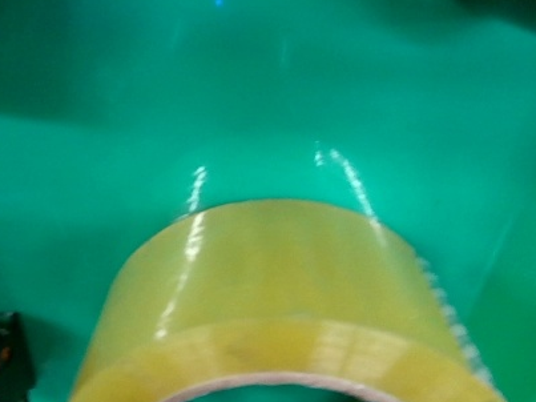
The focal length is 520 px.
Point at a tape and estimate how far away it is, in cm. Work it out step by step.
Pixel: (281, 294)
Edges: (73, 392), (476, 360)
Size in pixels = sqrt((476 - 73)^2 + (392 - 360)^2) = 404 px
True size: about 8.4 cm
Depth = focal length * true size / size in pixels = 520 * 8.4 / 404 = 10.8 cm
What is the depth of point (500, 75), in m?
0.112
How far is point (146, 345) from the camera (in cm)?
10.0
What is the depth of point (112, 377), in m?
0.104
